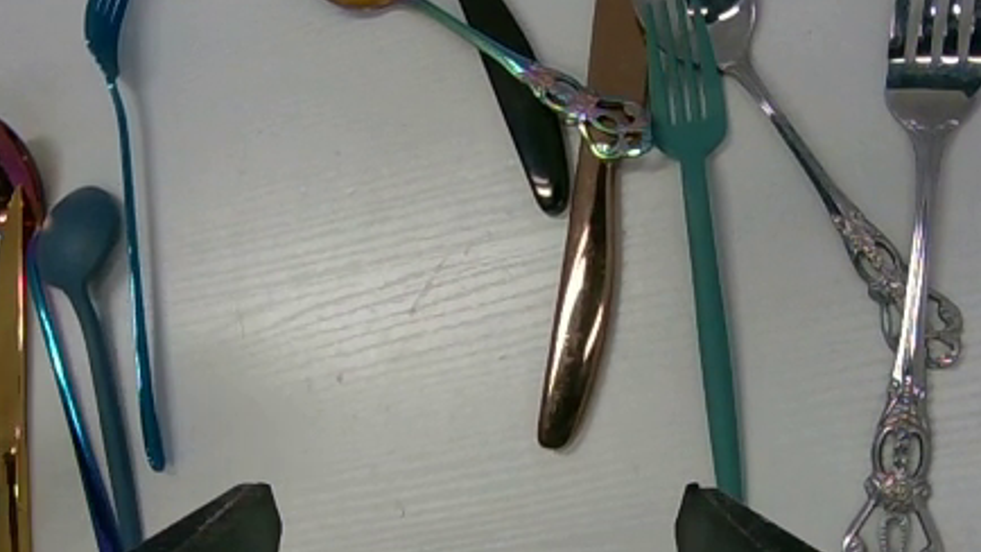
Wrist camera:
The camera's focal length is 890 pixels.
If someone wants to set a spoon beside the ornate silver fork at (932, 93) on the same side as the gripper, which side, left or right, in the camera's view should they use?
left

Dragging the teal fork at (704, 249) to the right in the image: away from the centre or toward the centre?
away from the centre

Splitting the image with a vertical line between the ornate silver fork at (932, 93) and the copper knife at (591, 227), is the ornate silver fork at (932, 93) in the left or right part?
right

